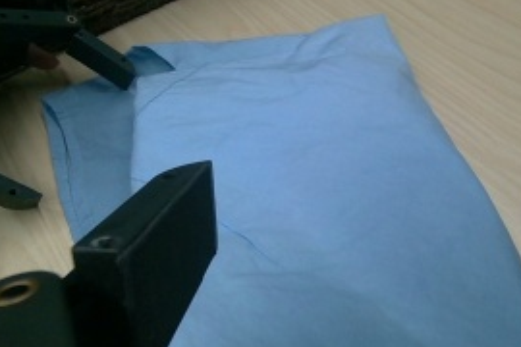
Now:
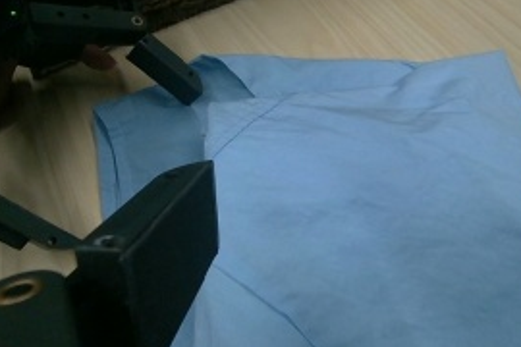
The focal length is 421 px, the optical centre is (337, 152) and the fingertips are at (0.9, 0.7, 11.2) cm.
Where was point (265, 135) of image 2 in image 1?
[183, 90]
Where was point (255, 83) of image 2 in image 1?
[180, 63]
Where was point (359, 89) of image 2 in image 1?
[265, 56]
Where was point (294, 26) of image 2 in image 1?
[214, 19]
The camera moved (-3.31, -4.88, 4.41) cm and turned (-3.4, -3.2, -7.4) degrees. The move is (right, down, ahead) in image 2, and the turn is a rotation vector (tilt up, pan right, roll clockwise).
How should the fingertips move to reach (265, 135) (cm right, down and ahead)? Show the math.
Match in image 1: (183, 90)
Lens distortion: small
Corrected for the turn = (183, 90) rotated by (3.4, 3.2, 7.4) degrees = (218, 48)
Parallax in y = 48 - 135 = -87 px
Pixels from centre = 48 - 152 = -104 px
Depth = (focal length × move down - pixels from centre × move ahead) / parallax = (421 × (-4.88) - (-104) × 4.41) / (-87) = (-2054.48 - (-458.64)) / (-87) = -1595.84 / (-87) = 18.3 cm
Right of the camera = (x - centre x) × depth / focal length = (265 - 337) × 18.3 / 421 = -3.1 cm
Down from the camera = (y - centre y) × depth / focal length = (135 - 152) × 18.3 / 421 = -0.7 cm
Offset = (right, down, depth) - fingertips = (-3.1, -0.7, 18.3) - (0.9, 0.7, 11.2) = (-4.0, -1.4, 7.1) cm
Between the fingers? no
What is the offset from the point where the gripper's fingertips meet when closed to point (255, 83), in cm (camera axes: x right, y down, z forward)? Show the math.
Match in image 1: (180, 63)
Lens distortion: small
Corrected for the turn = (180, 63) rotated by (3.4, 3.2, 7.4) degrees = (218, 20)
Parallax in y = 20 - 83 = -63 px
Pixels from centre = 20 - 152 = -132 px
Depth = (focal length × move down - pixels from centre × move ahead) / parallax = (421 × (-4.88) - (-132) × 4.41) / (-63) = (-2054.48 - (-582.12)) / (-63) = -1472.36 / (-63) = 23.4 cm
Right of the camera = (x - centre x) × depth / focal length = (255 - 337) × 23.4 / 421 = -4.6 cm
Down from the camera = (y - centre y) × depth / focal length = (83 - 152) × 23.4 / 421 = -3.8 cm
Offset = (right, down, depth) - fingertips = (-4.6, -3.8, 23.4) - (0.9, 0.7, 11.2) = (-5.5, -4.5, 12.2) cm
Between the fingers? no
